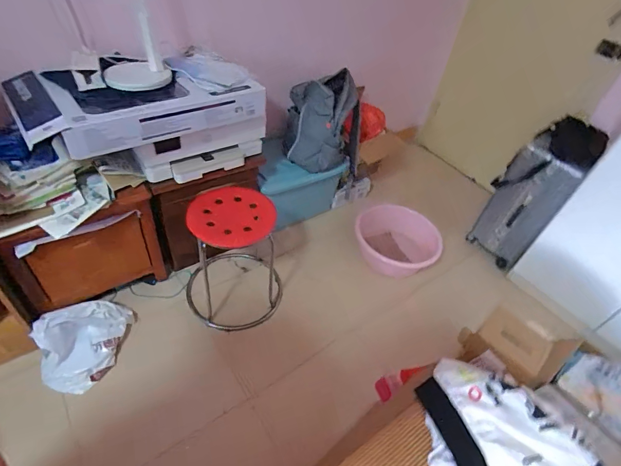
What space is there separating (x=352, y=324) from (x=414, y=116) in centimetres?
118.7

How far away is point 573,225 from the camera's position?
1505mm

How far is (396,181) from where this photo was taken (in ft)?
7.13

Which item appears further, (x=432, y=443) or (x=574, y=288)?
(x=574, y=288)

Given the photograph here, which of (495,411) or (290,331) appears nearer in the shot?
(495,411)

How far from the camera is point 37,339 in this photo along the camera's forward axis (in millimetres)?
1107

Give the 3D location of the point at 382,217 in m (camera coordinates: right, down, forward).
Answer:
(0.340, -0.074, 1.703)

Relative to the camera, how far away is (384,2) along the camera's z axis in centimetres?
125.2

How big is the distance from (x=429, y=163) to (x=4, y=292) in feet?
6.59

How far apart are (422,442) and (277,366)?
772mm

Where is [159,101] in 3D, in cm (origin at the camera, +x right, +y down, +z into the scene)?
(-42.5, -37.0, 100.7)

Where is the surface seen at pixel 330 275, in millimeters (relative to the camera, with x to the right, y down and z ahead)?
(91, 191, 1616)

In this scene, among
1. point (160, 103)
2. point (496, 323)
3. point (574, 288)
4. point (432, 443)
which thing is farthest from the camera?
point (574, 288)

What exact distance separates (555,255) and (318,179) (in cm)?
111.1

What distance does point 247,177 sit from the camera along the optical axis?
4.492ft

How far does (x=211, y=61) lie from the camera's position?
1.24 metres

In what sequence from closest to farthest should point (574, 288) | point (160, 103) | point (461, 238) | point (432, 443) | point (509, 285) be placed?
point (432, 443) < point (160, 103) < point (574, 288) < point (509, 285) < point (461, 238)

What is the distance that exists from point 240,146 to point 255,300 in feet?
2.25

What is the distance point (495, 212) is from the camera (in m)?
1.71

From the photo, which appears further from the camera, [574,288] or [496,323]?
[574,288]

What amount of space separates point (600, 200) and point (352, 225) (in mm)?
977

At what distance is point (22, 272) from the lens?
109.0 centimetres

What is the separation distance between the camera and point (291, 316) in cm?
152.8
